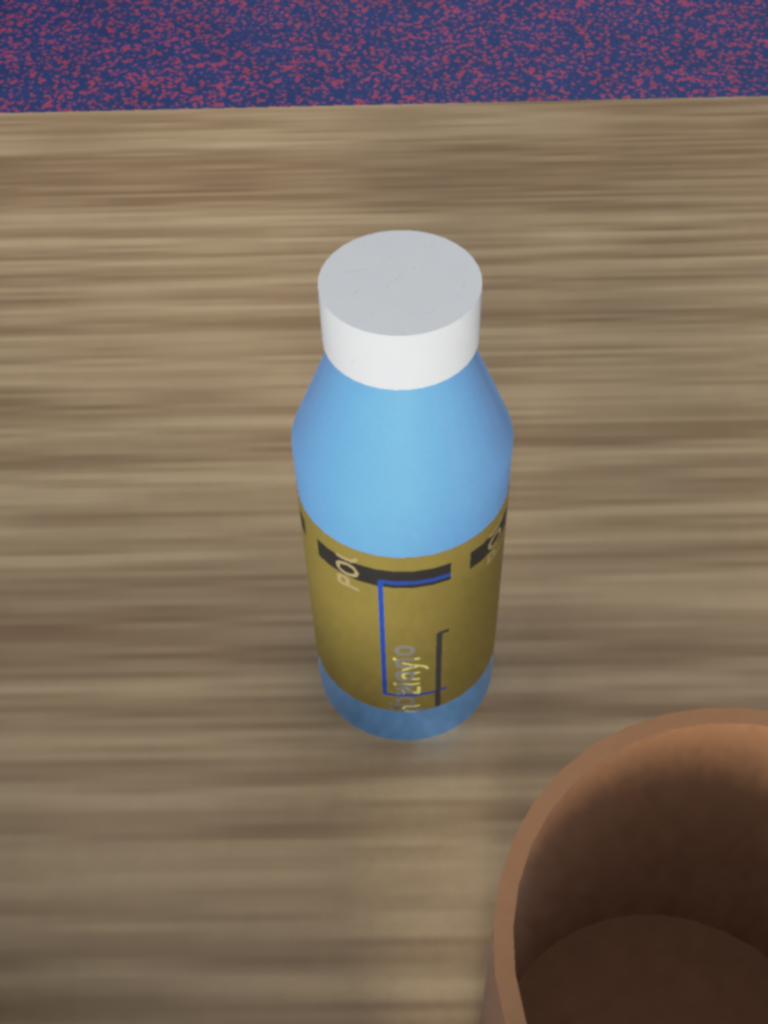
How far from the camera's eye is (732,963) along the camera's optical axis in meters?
0.26

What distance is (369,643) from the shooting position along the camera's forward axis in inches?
10.36

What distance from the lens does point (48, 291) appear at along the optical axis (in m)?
0.41

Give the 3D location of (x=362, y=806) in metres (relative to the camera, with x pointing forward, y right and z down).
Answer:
(0.285, -0.005, 0.073)

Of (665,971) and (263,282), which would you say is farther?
(263,282)

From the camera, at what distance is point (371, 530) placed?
0.23 meters

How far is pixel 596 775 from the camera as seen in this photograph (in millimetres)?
194

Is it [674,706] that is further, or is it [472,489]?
[674,706]

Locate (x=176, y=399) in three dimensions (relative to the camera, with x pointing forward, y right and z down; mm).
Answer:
(377, -68, -37)

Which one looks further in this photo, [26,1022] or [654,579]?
[654,579]

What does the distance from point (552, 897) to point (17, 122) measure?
1.306 ft

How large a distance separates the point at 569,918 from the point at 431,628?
69 millimetres

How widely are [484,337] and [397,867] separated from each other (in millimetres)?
189

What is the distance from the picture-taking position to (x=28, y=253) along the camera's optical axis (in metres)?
0.43

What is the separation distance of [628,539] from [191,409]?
145 millimetres

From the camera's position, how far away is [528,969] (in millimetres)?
255

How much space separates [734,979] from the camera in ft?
0.83
